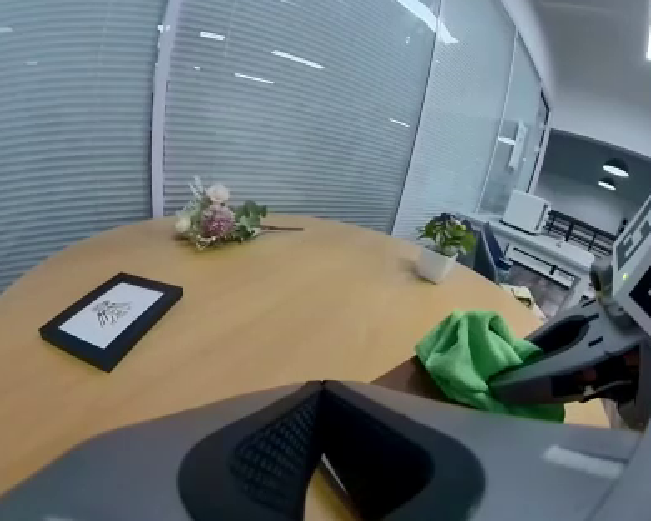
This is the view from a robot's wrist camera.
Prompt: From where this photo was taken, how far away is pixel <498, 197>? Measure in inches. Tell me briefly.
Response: The distance between the lens and pixel <498, 197> is 85.9 inches.

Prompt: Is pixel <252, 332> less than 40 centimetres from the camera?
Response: Yep

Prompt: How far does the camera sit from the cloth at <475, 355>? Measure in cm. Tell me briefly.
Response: Seen from the camera, the cloth at <475, 355> lies at a depth of 18.1 centimetres.

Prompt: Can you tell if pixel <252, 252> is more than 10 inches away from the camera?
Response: Yep

